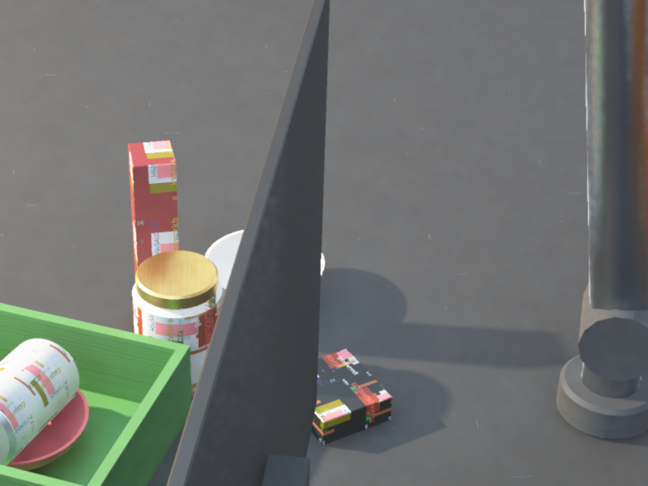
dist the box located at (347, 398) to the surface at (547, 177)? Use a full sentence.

The surface at (547, 177) lies at a distance from the box located at (347, 398) of about 0.49 metres.

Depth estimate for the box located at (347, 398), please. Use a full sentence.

The estimated depth of the box located at (347, 398) from the camera is 1.32 metres.

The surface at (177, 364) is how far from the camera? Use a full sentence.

The distance from the camera to the surface at (177, 364) is 1.28 metres.

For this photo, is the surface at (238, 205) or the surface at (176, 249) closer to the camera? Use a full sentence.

Looking at the surface at (238, 205) and the surface at (176, 249), what sits nearer the lens is the surface at (176, 249).

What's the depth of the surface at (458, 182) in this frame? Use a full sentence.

Relative to the camera, the surface at (458, 182) sits at a depth of 1.68 metres.

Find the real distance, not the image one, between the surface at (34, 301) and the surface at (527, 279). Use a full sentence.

From the surface at (34, 301) to the surface at (527, 279) it is 0.50 metres.

